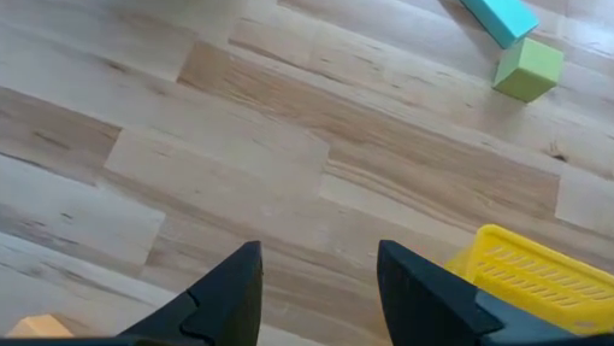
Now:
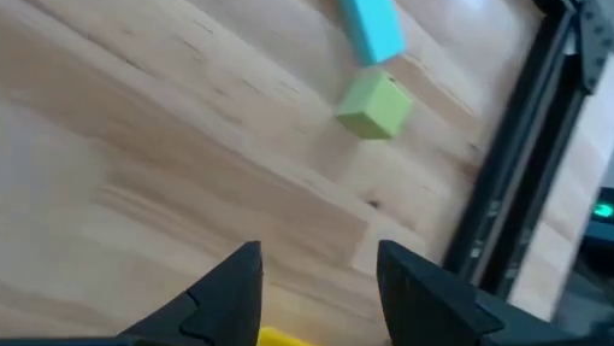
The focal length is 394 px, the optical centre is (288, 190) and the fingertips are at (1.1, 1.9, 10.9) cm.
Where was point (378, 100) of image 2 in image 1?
[529, 56]
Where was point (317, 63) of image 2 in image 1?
[465, 54]
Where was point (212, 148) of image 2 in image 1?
[401, 127]
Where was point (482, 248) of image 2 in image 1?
out of view
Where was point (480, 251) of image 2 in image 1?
out of view
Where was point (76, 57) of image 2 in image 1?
[300, 81]
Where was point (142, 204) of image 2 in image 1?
[357, 172]
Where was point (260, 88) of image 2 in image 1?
[426, 79]
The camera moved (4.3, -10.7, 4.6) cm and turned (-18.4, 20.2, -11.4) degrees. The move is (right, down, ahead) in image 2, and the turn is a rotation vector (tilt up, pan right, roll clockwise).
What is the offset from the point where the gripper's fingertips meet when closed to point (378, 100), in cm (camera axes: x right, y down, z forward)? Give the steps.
Same point in image 1: (529, 56)
Lens distortion: small
With the camera's turn undone = (529, 56) rotated by (18.4, -20.2, 11.4) degrees = (419, -32)
Parallax in y = -32 - 100 = -132 px
Pixels from centre = -32 - 190 = -222 px
Depth = (focal length * move down - pixels from centre * move ahead) / parallax = (394 * (-10.7) - (-222) * 4.6) / (-132) = (-4215.8 - (-1021.2)) / (-132) = -3194.6 / (-132) = 24.2 cm
Right of the camera = (x - centre x) * depth / focal length = (378 - 288) * 24.2 / 394 = 5.5 cm
Down from the camera = (y - centre y) * depth / focal length = (100 - 190) * 24.2 / 394 = -5.5 cm
Offset = (right, down, depth) - fingertips = (5.5, -5.5, 24.2) - (1.1, 1.9, 10.9) = (4.4, -7.4, 13.3) cm
If I closed now, would that point be between the fingertips? no
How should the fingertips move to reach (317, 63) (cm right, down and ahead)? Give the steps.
Same point in image 1: (465, 54)
Lens distortion: small
With the camera's turn undone = (465, 54) rotated by (18.4, -20.2, 11.4) degrees = (367, -57)
Parallax in y = -57 - 63 = -120 px
Pixels from centre = -57 - 190 = -247 px
Depth = (focal length * move down - pixels from centre * move ahead) / parallax = (394 * (-10.7) - (-247) * 4.6) / (-120) = (-4215.8 - (-1136.2)) / (-120) = -3079.6 / (-120) = 25.7 cm
Right of the camera = (x - centre x) * depth / focal length = (317 - 288) * 25.7 / 394 = 1.9 cm
Down from the camera = (y - centre y) * depth / focal length = (63 - 190) * 25.7 / 394 = -8.3 cm
Offset = (right, down, depth) - fingertips = (1.9, -8.3, 25.7) - (1.1, 1.9, 10.9) = (0.8, -10.2, 14.8) cm
If I closed now, would that point be between the fingertips? no
